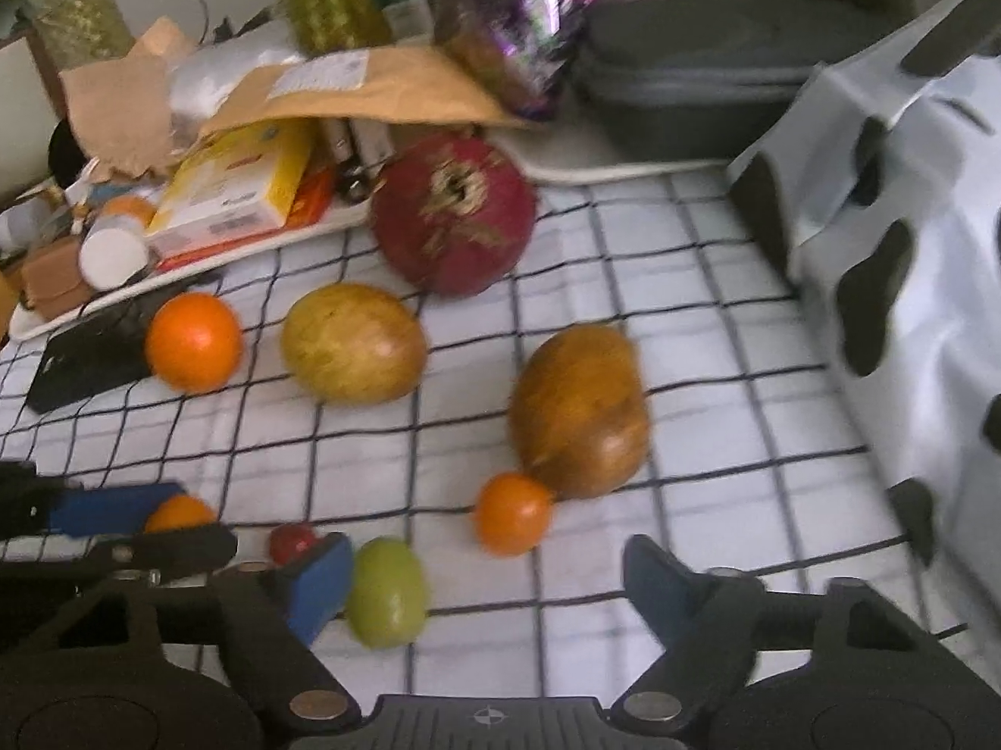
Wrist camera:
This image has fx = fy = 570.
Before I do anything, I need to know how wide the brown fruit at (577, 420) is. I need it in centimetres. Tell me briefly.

Maybe 4.7 cm.

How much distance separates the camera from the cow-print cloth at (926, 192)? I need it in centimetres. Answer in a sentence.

The camera is 15.6 cm from the cow-print cloth at (926, 192).

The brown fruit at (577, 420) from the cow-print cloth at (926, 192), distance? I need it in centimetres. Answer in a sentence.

My estimate is 16.5 cm.

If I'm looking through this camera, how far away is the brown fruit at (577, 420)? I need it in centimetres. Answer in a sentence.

I'd say 18.0 cm.

